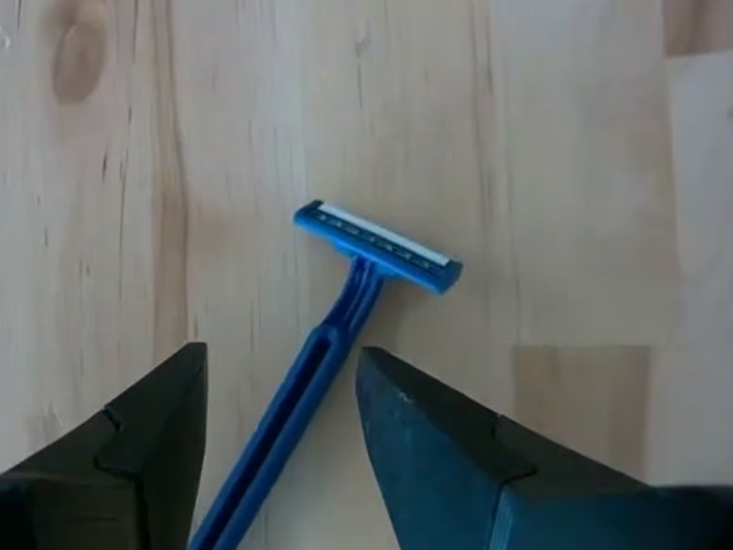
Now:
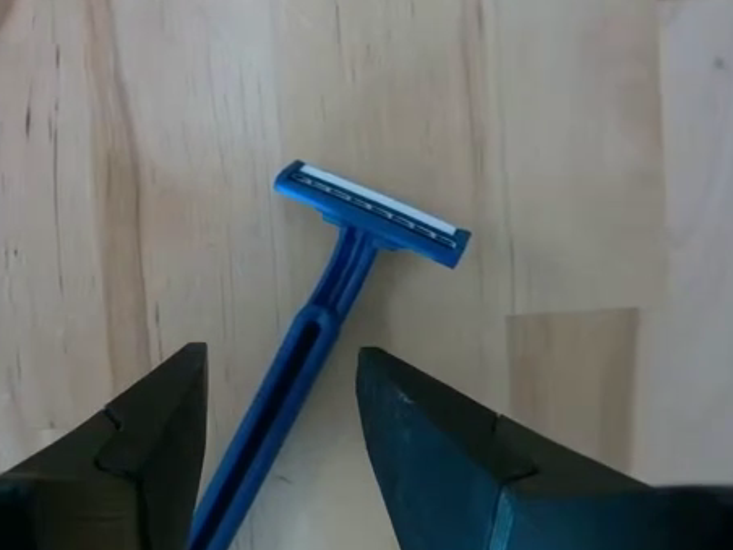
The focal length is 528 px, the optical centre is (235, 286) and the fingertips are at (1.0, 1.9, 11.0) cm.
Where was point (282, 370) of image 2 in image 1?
[295, 380]
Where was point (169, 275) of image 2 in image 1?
[208, 294]
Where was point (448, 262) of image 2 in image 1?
[438, 290]
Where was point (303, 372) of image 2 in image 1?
[314, 382]
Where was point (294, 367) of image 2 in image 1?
[305, 377]
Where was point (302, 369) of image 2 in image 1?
[313, 379]
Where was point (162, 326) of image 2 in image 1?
[200, 338]
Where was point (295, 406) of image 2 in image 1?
[307, 412]
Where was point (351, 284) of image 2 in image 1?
[362, 307]
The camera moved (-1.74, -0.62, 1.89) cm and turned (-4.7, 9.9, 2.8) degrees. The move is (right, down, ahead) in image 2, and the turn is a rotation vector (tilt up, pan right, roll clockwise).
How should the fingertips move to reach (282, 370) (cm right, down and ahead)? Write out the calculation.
Match in image 1: (295, 380)
Lens distortion: small
With the camera's turn undone = (295, 380) rotated by (4.7, -9.9, -2.8) degrees = (207, 335)
Disparity in x = 207 - 282 = -75 px
Pixels from centre = 207 - 235 = -28 px
Depth = (focal length * move right - pixels from centre * move ahead) / disparity = (528 * (-1.74) - (-28) * 1.89) / (-75) = (-918.72 - (-52.92)) / (-75) = -865.8 / (-75) = 11.5 cm
Right of the camera = (x - centre x) * depth / focal length = (282 - 235) * 11.5 / 528 = 1.0 cm
Down from the camera = (y - centre y) * depth / focal length = (370 - 286) * 11.5 / 528 = 1.8 cm
From the fingertips = (right, down, depth) - fingertips = (1.0, 1.8, 11.5) - (1.0, 1.9, 11.0) = (0.0, -0.1, 0.5) cm
Would closing now pinch that exact spot? maybe
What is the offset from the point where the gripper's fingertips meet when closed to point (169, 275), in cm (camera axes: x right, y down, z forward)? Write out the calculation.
Match in image 1: (208, 294)
Lens distortion: small
With the camera's turn undone = (208, 294) rotated by (4.7, -9.9, -2.8) degrees = (114, 254)
Disparity in x = 114 - 169 = -55 px
Pixels from centre = 114 - 235 = -121 px
Depth = (focal length * move right - pixels from centre * move ahead) / disparity = (528 * (-1.74) - (-121) * 1.89) / (-55) = (-918.72 - (-228.69)) / (-55) = -690.03 / (-55) = 12.5 cm
Right of the camera = (x - centre x) * depth / focal length = (169 - 235) * 12.5 / 528 = -1.6 cm
Down from the camera = (y - centre y) * depth / focal length = (275 - 286) * 12.5 / 528 = -0.3 cm
From the fingertips = (right, down, depth) - fingertips = (-1.6, -0.3, 12.5) - (1.0, 1.9, 11.0) = (-2.6, -2.2, 1.5) cm
Would closing now pinch that exact spot? no
